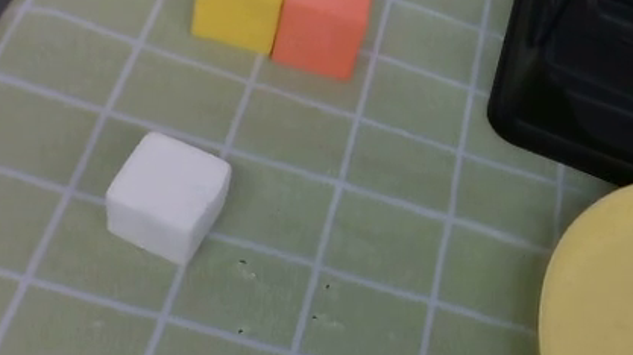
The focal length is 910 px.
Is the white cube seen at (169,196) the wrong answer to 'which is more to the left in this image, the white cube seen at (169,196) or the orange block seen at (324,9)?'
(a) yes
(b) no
b
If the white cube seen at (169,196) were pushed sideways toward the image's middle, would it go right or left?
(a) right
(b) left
a
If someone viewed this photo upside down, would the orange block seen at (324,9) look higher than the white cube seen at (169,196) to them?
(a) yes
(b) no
b
